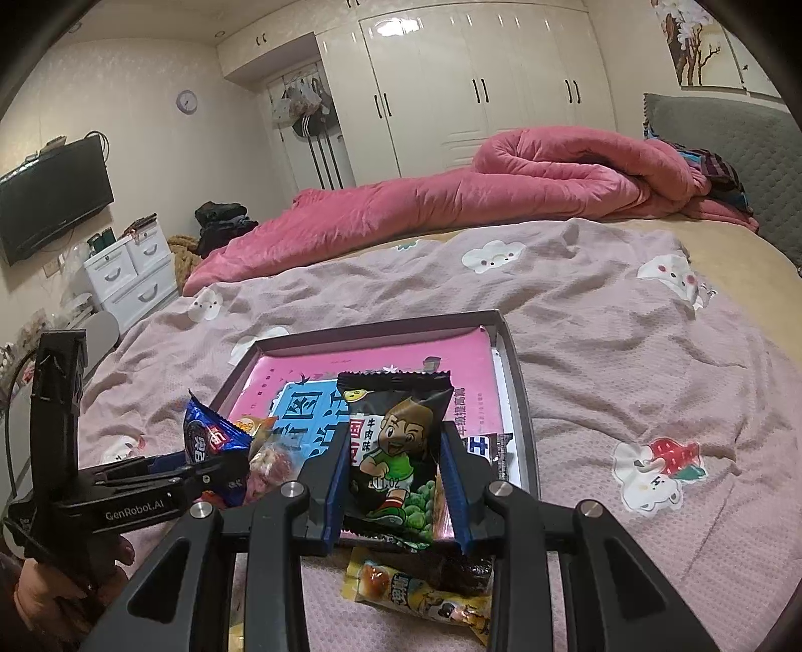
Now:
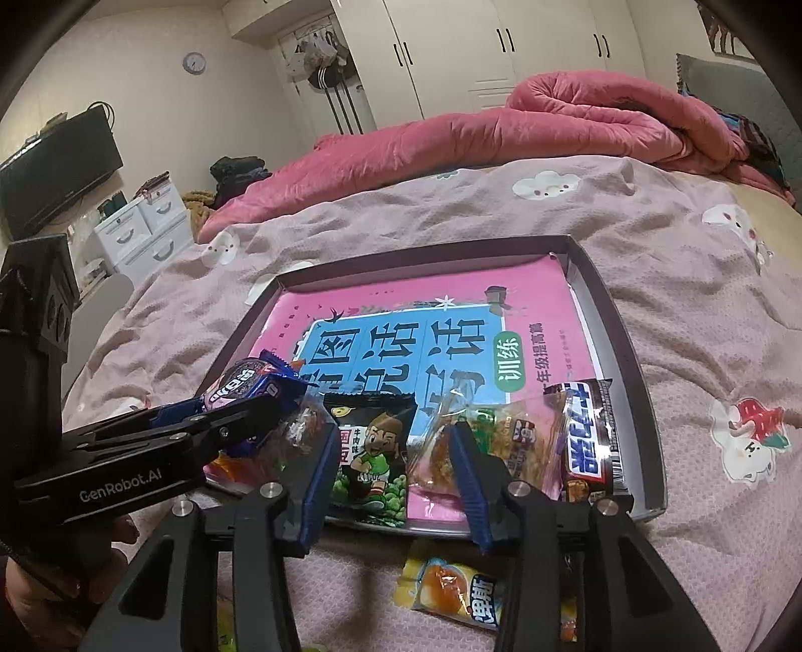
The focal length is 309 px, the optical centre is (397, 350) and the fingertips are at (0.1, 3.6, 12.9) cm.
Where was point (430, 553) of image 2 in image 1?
[365, 557]
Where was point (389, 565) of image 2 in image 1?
[338, 568]
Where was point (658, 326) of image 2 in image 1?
[565, 385]
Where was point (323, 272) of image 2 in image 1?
[294, 341]
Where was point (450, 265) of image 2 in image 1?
[397, 337]
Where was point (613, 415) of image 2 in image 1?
[506, 461]
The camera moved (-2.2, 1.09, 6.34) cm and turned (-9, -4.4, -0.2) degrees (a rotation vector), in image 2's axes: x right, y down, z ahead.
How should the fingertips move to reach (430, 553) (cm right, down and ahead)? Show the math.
In image 1: (365, 557)
Lens distortion: too large to triangulate
Depth ≈ 11.8 cm
Right of the camera ≈ 1.5 cm
Down from the camera ≈ 9.2 cm
From the fingertips = (right, down, depth) - fingertips = (1.5, 9.2, 11.8) - (0.1, 3.6, 12.9) = (1.4, 5.6, -1.1) cm
Between the fingers? no
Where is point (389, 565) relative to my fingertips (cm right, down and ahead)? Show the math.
In image 1: (338, 568)
Lens distortion: too large to triangulate
Depth ≈ 12.5 cm
Right of the camera ≈ -0.4 cm
Down from the camera ≈ 10.5 cm
From the fingertips = (right, down, depth) - fingertips = (-0.4, 10.5, 12.5) - (0.1, 3.6, 12.9) = (-0.5, 6.9, -0.4) cm
Between the fingers? no
